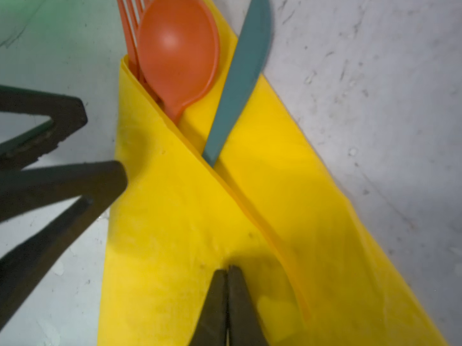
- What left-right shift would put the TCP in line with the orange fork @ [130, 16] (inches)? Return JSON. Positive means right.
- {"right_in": -2}
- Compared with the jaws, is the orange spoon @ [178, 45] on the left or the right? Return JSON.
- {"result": "left"}
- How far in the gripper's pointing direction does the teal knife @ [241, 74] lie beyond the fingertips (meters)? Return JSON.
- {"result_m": 0.04}
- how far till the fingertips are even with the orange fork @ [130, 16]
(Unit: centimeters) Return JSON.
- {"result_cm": 7}
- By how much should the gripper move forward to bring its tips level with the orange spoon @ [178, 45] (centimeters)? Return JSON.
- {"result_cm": 4}
